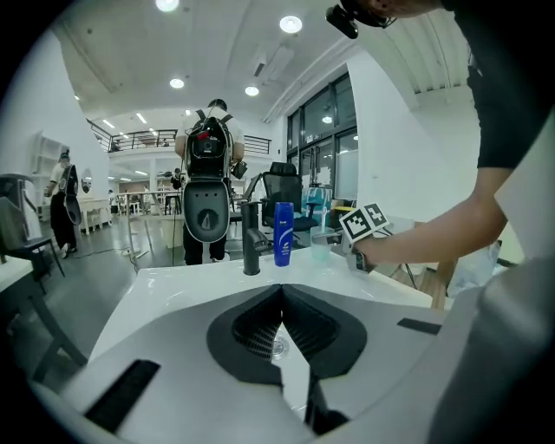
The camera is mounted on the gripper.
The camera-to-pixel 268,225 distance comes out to 1.3 metres.
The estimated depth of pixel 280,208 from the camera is 0.3 metres.
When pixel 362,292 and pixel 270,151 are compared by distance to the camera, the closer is pixel 362,292.
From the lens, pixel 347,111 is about 2.7 metres away.
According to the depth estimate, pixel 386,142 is 1.8 metres from the camera.
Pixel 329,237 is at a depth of 0.3 metres.
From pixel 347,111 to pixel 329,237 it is 4.2 metres.
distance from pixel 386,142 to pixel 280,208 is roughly 2.8 metres
